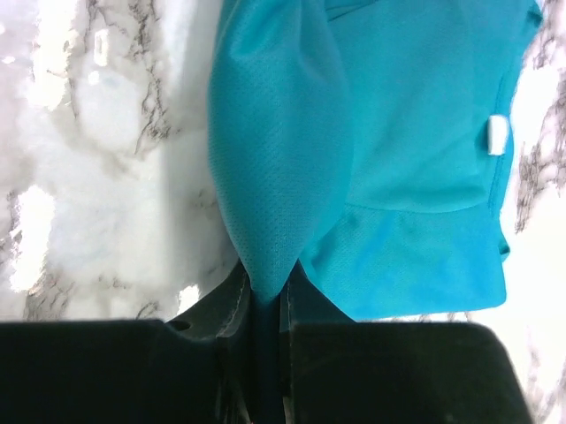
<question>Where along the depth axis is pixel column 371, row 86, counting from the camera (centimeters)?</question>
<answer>18.3cm</answer>
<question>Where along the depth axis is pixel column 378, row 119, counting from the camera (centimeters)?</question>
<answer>18.7cm</answer>
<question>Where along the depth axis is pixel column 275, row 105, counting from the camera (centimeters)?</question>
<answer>12.0cm</answer>
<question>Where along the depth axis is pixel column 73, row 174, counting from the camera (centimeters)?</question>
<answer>15.3cm</answer>
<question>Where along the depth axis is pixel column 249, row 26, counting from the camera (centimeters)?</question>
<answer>12.2cm</answer>
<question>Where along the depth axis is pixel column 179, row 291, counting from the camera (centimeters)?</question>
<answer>17.8cm</answer>
